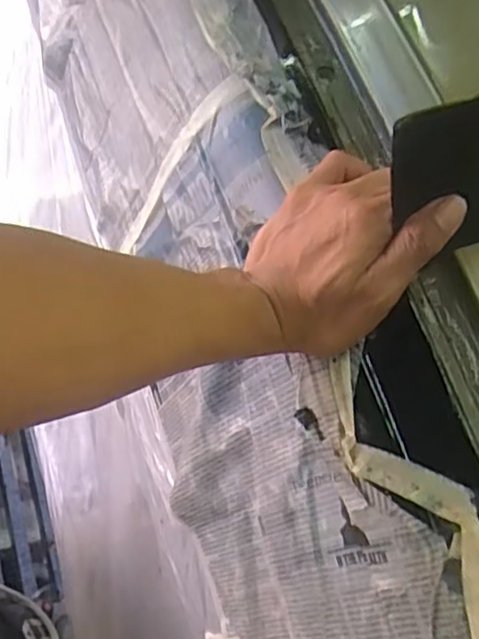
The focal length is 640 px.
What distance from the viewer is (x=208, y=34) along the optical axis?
484mm

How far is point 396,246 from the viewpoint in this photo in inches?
13.34

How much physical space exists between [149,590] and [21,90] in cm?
63.3

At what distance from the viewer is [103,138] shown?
0.615m

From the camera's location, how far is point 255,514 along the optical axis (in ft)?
1.492

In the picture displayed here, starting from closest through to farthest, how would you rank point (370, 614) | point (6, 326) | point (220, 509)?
1. point (6, 326)
2. point (370, 614)
3. point (220, 509)

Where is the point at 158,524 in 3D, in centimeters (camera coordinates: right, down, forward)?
(-7.5, 19.0, 57.7)

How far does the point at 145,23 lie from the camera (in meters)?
0.526

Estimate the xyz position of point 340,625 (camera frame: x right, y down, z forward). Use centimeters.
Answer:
(6.2, 18.7, 38.4)

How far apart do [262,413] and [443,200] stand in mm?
179

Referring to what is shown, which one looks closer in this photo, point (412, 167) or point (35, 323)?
point (35, 323)

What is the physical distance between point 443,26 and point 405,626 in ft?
1.421

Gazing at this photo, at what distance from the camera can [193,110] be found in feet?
1.583

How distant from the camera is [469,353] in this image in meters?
0.389

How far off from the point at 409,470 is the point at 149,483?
0.299m

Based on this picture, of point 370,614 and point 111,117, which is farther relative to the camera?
point 111,117

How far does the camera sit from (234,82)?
457 mm

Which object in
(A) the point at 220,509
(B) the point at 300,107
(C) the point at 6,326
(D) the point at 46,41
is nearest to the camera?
(C) the point at 6,326

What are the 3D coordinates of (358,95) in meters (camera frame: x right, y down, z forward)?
(0.082, -0.155, 0.464)

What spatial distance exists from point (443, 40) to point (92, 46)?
0.323m

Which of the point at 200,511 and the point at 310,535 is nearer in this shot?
the point at 310,535

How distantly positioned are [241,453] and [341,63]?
289 mm

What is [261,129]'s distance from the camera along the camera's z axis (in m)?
0.435
